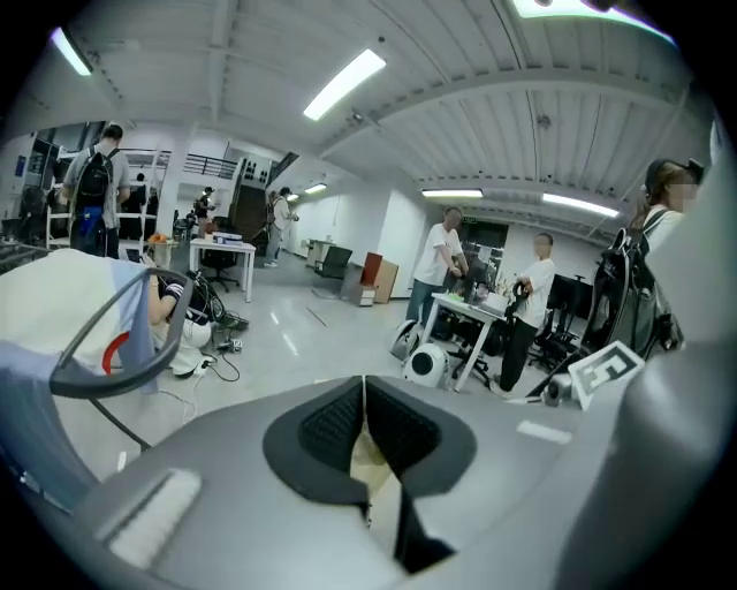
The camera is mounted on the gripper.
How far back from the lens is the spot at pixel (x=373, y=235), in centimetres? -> 359.3
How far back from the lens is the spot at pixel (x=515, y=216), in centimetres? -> 321.9
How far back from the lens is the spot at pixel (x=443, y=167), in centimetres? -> 269.9
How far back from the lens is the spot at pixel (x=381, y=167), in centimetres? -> 337.2
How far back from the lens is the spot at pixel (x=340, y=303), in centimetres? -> 316.3
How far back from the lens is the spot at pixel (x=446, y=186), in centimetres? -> 311.4
